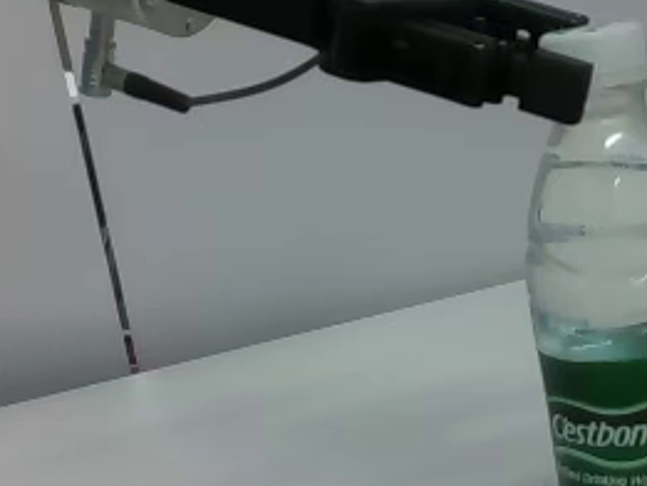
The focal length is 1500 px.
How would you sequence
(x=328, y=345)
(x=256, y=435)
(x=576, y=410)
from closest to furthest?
(x=576, y=410), (x=256, y=435), (x=328, y=345)

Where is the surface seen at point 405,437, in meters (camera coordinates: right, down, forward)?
(0.036, 0.086, 0.664)

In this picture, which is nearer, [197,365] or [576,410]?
[576,410]

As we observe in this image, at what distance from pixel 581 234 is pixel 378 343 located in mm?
387

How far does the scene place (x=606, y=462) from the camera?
1.477ft

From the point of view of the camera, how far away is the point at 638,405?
44.1cm

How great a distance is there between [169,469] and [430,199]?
275mm

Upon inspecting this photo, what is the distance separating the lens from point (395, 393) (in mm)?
731

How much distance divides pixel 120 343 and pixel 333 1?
45.6cm

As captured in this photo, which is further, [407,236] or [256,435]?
[407,236]

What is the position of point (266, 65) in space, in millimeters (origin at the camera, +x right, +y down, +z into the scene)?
(-32, -100, 856)

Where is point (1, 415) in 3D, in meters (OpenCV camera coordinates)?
(-0.168, 0.091, 0.824)

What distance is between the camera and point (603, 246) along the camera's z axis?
43.7 centimetres

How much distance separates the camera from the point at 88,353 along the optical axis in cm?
86.6

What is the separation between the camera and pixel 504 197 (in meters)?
0.897

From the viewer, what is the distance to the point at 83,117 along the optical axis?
2.766 ft

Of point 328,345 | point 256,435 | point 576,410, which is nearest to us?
point 576,410

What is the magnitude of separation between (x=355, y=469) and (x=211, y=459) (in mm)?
80

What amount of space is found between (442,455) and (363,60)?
23.7cm

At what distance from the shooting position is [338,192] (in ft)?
2.879

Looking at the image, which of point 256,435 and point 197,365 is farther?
point 197,365

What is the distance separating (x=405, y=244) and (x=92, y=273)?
0.178 m

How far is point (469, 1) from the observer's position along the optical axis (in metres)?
0.458
